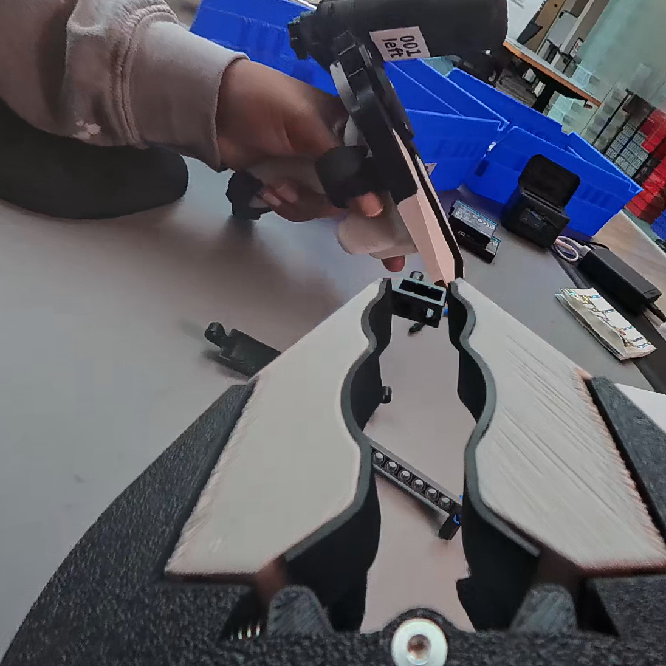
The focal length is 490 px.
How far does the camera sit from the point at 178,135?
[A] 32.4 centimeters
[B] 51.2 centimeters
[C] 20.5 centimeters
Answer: [A] 32.4 centimeters
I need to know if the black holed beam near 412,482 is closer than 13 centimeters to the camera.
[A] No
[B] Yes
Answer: [A] No
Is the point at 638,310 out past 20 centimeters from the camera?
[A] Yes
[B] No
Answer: [A] Yes
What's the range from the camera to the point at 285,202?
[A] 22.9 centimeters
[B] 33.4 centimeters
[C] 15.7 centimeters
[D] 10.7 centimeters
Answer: [B] 33.4 centimeters
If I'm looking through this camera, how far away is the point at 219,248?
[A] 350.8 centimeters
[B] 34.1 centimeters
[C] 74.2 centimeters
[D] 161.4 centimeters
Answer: [B] 34.1 centimeters
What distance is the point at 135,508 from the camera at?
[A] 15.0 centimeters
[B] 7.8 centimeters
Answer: [B] 7.8 centimeters
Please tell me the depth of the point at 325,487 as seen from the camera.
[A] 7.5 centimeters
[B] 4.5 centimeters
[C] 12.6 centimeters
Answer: [A] 7.5 centimeters
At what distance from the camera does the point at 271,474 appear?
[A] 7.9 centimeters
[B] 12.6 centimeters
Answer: [A] 7.9 centimeters
